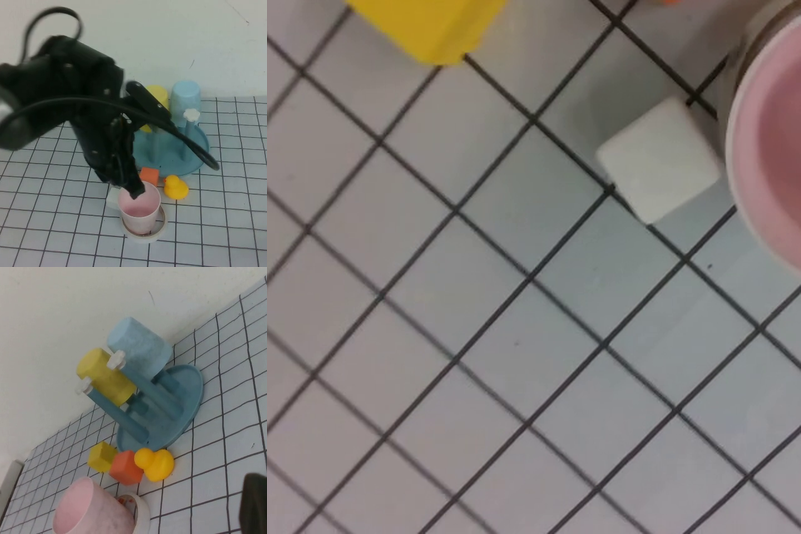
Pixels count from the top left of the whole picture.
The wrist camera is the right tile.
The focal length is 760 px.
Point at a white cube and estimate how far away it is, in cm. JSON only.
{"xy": [658, 158], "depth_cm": 26.3}
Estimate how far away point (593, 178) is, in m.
0.295
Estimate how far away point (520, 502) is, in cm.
32.3
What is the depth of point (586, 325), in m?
0.306
